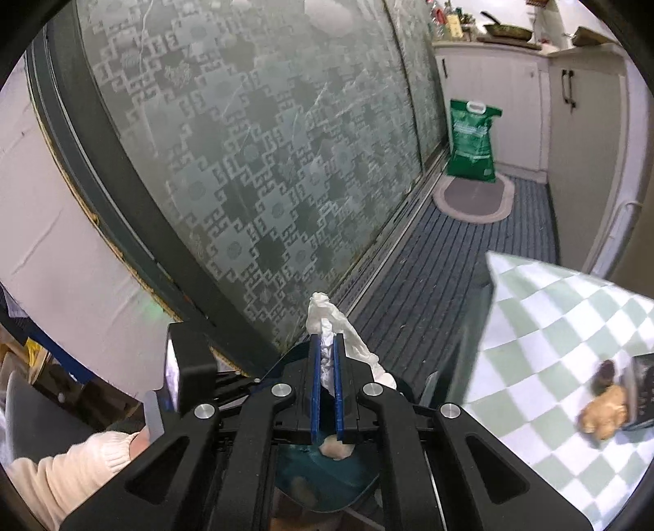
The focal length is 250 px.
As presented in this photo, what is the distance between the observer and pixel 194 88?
23.8cm

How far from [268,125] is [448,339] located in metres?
0.64

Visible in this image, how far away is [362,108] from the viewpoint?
0.53 m

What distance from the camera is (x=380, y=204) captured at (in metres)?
0.72

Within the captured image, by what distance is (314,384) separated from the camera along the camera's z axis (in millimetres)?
82

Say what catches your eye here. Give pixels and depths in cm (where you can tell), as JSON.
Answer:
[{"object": "bin", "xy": [327, 478], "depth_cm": 42.3}, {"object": "dark packet", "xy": [641, 387]}, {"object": "checked tablecloth", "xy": [552, 327]}, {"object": "crumpled clear plastic wrapper", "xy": [327, 323]}, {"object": "patterned glass door", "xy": [265, 163]}]

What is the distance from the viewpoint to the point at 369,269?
73.9 cm

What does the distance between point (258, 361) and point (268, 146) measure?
407mm

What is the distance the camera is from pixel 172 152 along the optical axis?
0.26 meters

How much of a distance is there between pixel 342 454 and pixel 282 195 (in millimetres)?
550

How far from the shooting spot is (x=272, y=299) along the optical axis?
48.2cm

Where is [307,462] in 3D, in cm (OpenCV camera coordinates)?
(-4.3, 43.3, 46.2)

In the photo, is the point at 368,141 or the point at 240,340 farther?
the point at 368,141

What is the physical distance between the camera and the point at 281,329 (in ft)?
1.73

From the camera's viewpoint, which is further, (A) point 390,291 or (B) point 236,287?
(A) point 390,291

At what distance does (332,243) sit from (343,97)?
351mm

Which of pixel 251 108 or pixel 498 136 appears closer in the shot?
pixel 251 108

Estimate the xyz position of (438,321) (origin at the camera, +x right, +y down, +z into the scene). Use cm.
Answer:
(31.0, 12.8, 63.7)
